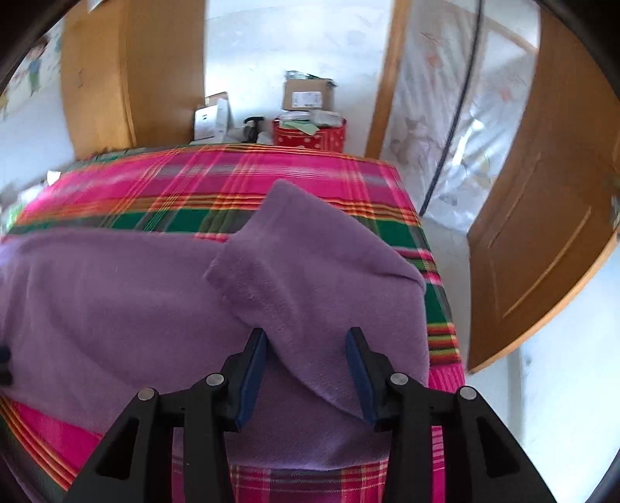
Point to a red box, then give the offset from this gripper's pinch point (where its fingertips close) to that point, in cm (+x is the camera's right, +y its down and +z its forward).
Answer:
[310,136], offset (1.2, -55.5, 67.7)

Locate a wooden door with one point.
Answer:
(543, 232)

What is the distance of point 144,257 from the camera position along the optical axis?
0.151 metres

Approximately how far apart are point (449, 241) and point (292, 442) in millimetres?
1578

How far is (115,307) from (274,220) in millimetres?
123

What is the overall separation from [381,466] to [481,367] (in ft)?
3.085

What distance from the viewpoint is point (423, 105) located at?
3.163 ft

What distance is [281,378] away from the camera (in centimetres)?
10.7

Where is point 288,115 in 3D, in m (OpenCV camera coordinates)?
(-0.079, -0.670, 0.864)

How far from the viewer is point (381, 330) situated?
12.2 cm

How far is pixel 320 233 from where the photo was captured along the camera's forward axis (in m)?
0.142

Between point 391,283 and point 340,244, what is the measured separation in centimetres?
3.9

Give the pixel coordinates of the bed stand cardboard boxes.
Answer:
(308,97)

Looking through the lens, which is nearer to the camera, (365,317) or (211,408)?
(211,408)

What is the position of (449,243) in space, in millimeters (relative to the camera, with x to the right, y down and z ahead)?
(907, -178, 1316)

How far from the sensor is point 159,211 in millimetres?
199

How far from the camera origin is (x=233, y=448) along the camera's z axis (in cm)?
8.3

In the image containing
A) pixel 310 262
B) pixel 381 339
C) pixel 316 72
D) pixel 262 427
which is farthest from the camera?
pixel 316 72

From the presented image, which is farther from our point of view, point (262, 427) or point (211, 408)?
point (262, 427)

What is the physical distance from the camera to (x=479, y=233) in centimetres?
120.4
